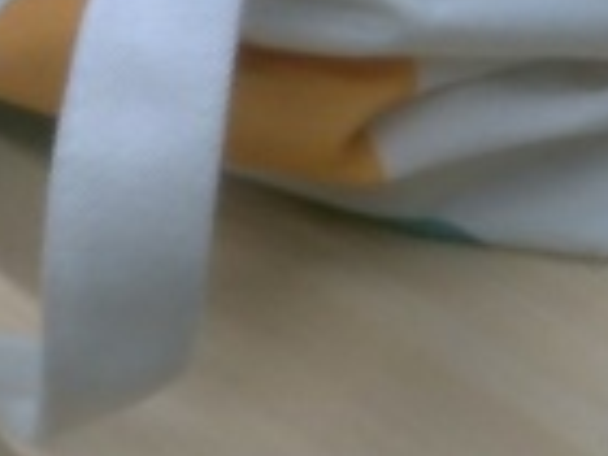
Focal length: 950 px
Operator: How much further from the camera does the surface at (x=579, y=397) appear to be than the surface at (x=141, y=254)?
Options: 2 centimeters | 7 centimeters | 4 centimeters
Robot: 7 centimeters
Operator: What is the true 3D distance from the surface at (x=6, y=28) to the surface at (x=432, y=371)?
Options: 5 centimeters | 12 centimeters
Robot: 12 centimeters
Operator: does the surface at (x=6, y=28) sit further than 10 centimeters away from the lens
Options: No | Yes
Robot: Yes
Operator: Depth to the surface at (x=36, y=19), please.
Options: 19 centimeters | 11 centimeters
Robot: 19 centimeters
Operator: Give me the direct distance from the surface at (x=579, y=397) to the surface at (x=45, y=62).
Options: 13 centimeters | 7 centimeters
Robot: 13 centimeters
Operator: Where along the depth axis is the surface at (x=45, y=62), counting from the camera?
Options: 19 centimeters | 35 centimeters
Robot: 19 centimeters
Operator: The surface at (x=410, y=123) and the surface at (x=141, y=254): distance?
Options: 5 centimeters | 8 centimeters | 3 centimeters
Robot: 8 centimeters
